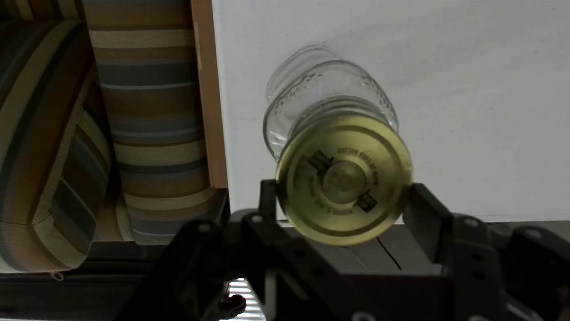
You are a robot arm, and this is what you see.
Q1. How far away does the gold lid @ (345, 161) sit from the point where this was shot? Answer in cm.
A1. 15.4

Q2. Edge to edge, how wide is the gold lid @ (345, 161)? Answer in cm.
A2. 6.4

